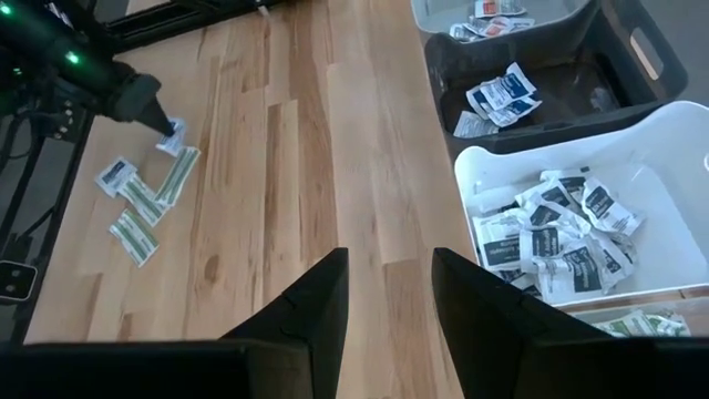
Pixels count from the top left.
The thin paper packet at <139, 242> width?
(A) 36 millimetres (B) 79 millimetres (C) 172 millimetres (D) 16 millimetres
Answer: A
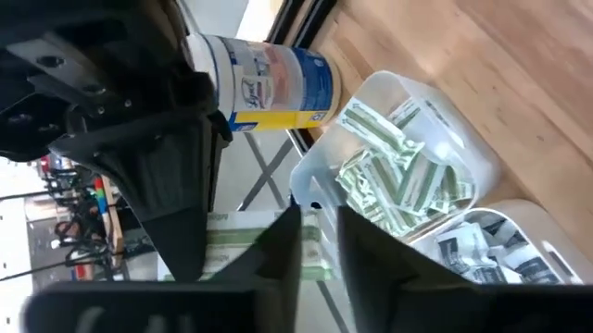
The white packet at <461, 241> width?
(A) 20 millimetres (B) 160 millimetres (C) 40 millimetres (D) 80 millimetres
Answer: C
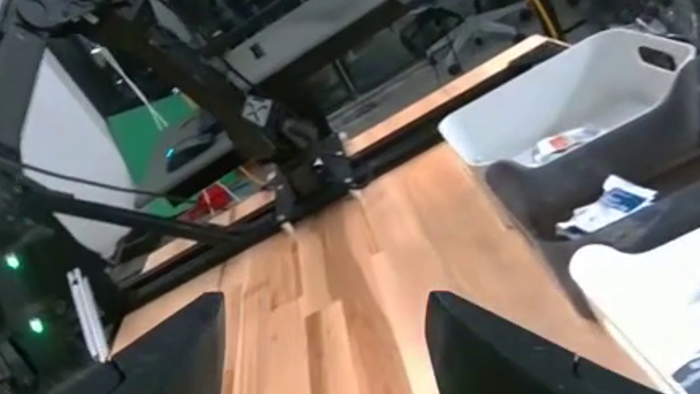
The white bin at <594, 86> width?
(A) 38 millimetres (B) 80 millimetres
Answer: B
